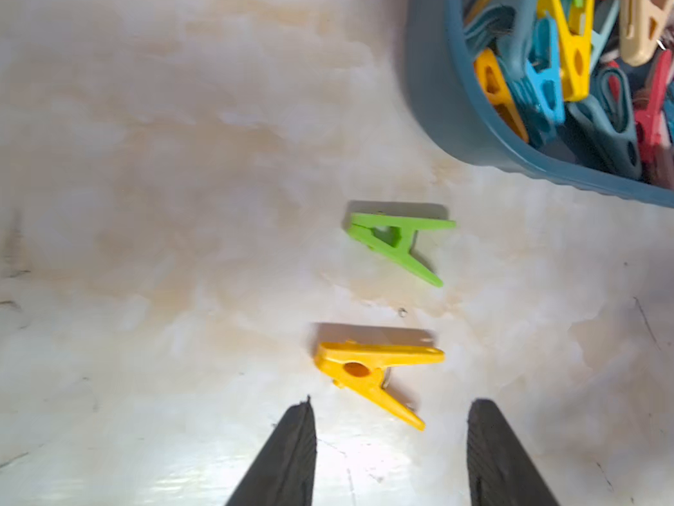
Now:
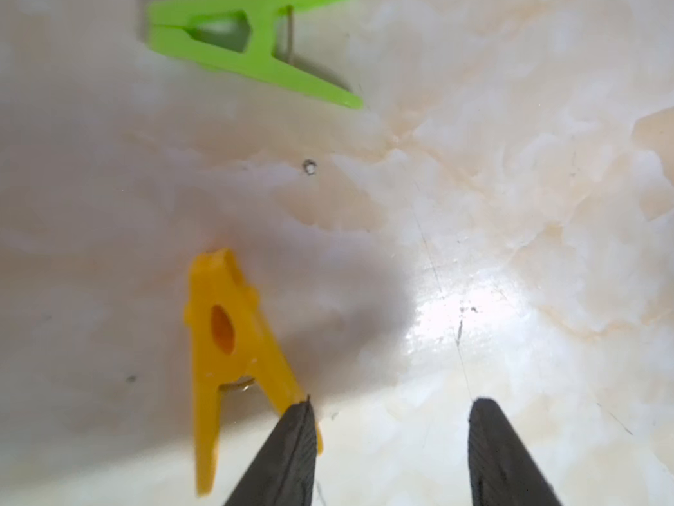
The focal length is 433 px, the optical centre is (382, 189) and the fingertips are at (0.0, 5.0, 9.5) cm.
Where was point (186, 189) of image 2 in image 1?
[338, 310]
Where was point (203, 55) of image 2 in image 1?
[373, 243]
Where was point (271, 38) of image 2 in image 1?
[409, 244]
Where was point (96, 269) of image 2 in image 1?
[278, 347]
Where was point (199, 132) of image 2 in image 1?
[353, 280]
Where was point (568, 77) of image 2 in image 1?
[539, 291]
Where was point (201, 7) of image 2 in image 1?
[380, 221]
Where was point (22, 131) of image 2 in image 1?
[268, 259]
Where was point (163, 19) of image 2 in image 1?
[361, 223]
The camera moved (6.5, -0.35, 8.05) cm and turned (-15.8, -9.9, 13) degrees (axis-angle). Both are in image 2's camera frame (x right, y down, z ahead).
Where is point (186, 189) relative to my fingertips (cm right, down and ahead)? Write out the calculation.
Match in image 1: (338, 310)
Lens distortion: small
Corrected for the turn = (338, 310) rotated by (15.8, 9.9, -13) degrees = (427, 186)
Parallax in x = 427 - 186 = 241 px
Pixels from centre = 427 - 382 = 45 px
Depth = (focal length * move right - pixels from centre * move ahead) / parallax = (433 * 6.5 - 45 * 8.05) / 241 = (2814.5 - 362.25) / 241 = 2452.25 / 241 = 10.2 cm
Right of the camera = (x - centre x) * depth / focal length = (186 - 382) * 10.2 / 433 = -4.6 cm
Down from the camera = (y - centre y) * depth / focal length = (189 - 189) * 10.2 / 433 = 0.0 cm
From the fingertips = (right, down, depth) - fingertips = (-4.6, 0.0, 10.2) - (0.0, 5.0, 9.5) = (-4.6, -5.0, 0.7) cm
If I closed now, would that point be between the fingertips? no
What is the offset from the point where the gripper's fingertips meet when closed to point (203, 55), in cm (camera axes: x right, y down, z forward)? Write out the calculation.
Match in image 1: (373, 243)
Lens distortion: small
Corrected for the turn = (373, 243) rotated by (15.8, 9.9, -13) degrees = (447, 115)
Parallax in x = 447 - 203 = 244 px
Pixels from centre = 447 - 382 = 65 px
Depth = (focal length * move right - pixels from centre * move ahead) / parallax = (433 * 6.5 - 65 * 8.05) / 244 = (2814.5 - 523.25) / 244 = 2291.25 / 244 = 9.4 cm
Right of the camera ~ -3.9 cm
Down from the camera ~ -2.7 cm
From the fingertips = (right, down, depth) - fingertips = (-3.9, -2.7, 9.4) - (0.0, 5.0, 9.5) = (-3.9, -7.7, -0.1) cm
If I closed now, would that point be between the fingertips? no
